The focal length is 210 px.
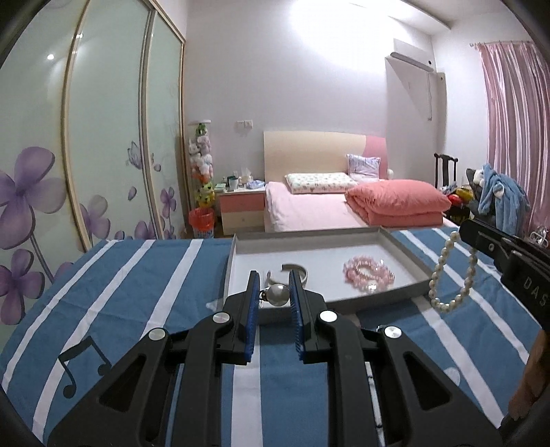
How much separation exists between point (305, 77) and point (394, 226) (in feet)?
5.963

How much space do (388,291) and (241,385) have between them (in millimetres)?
216

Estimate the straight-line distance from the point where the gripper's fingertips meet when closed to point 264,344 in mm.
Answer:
138

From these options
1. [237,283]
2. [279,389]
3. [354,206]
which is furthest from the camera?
[354,206]

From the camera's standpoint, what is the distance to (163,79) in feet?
4.452

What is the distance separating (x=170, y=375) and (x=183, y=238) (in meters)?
2.195

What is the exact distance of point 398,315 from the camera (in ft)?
0.787

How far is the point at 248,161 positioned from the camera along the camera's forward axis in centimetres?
220.2

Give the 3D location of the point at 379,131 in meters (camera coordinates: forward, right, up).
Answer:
(2.187, 1.278, 1.111)

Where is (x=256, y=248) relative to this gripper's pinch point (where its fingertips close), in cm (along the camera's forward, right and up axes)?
(28.7, -3.5, -1.4)

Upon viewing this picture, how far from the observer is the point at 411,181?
1.329 m

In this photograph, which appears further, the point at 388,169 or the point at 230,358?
the point at 388,169

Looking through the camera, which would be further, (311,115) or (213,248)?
(311,115)

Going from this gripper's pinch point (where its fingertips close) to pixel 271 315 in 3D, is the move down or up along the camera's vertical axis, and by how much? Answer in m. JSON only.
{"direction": "down", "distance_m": 0.075}

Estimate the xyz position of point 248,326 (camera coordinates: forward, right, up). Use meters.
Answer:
(0.072, -0.010, -0.038)

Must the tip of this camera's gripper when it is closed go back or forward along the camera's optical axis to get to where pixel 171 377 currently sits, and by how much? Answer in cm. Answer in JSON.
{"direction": "back", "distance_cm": 8.0}

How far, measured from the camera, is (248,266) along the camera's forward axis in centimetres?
37.0

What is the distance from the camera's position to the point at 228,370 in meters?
0.182

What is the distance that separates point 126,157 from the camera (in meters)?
1.055

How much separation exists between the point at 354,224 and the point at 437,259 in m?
0.948

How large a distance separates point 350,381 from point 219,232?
7.159ft

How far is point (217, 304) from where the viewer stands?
0.914 feet

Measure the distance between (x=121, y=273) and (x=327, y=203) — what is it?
1530 mm

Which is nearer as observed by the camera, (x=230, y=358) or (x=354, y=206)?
(x=230, y=358)

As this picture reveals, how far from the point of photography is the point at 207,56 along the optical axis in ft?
5.613

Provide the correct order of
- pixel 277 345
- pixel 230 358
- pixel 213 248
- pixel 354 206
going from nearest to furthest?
pixel 230 358 → pixel 277 345 → pixel 213 248 → pixel 354 206

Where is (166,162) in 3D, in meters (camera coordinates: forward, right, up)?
(1.664, -0.960, 0.543)
